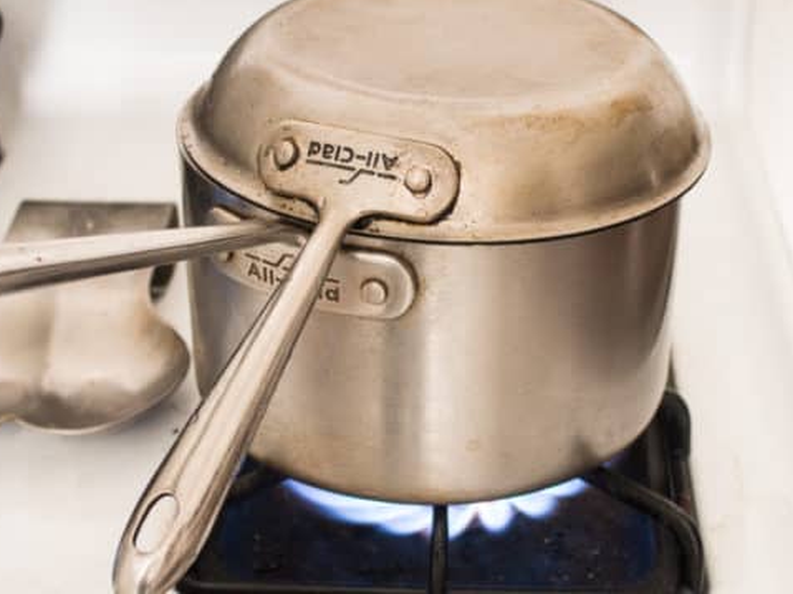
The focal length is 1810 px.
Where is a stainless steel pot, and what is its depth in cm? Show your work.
Pixel: (449, 354)
Edge pixels: (194, 351), (668, 358)
Span in the image = √((668 − 194)² + (358 − 351)²) = 474 px
Real span ≈ 20.0 cm
Distance from the camera = focal length × real span ÷ span in the image = 1810 × 20.0 ÷ 474 = 76.4 cm
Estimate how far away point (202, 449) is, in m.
0.638
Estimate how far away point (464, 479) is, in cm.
78.0
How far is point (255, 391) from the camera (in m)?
0.653
